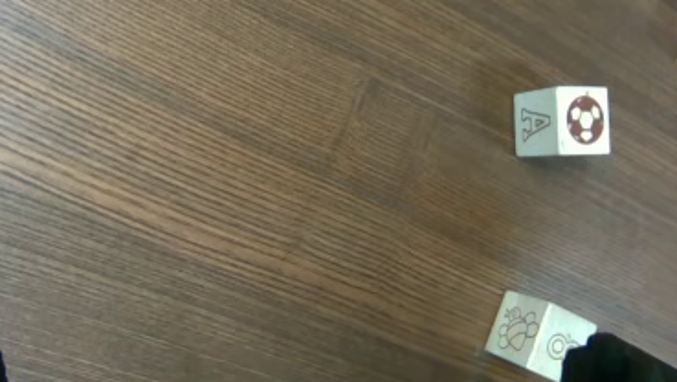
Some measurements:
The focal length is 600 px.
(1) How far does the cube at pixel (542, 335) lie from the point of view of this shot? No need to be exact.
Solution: ~26 cm
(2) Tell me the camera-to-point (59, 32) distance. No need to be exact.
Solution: ~21 cm
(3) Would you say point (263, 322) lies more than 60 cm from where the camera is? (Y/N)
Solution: N
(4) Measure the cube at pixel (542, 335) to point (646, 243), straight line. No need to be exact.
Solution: ~10 cm
